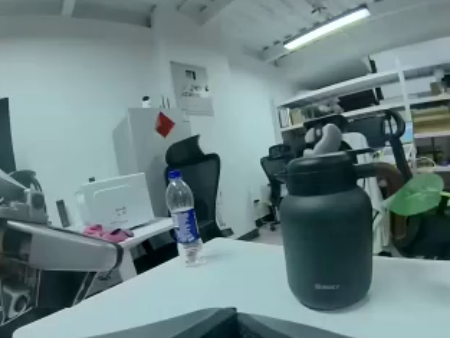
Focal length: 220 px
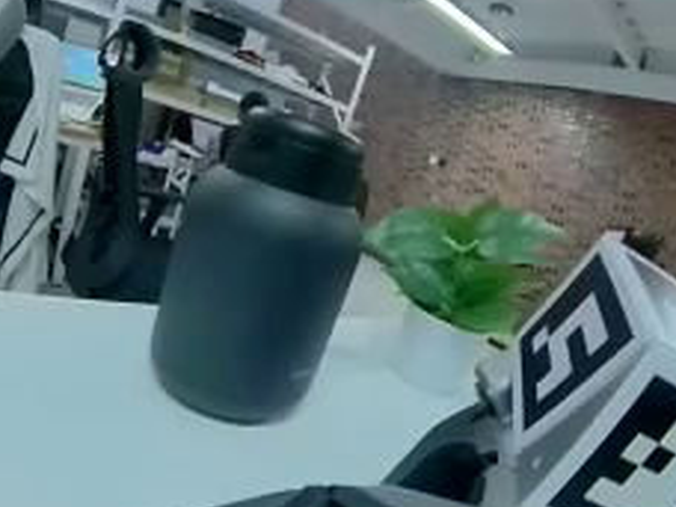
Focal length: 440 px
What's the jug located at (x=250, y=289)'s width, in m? 0.124 meters
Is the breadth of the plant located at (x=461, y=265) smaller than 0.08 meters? No
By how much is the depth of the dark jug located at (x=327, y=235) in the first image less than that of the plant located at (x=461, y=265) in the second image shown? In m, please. 0.196 meters
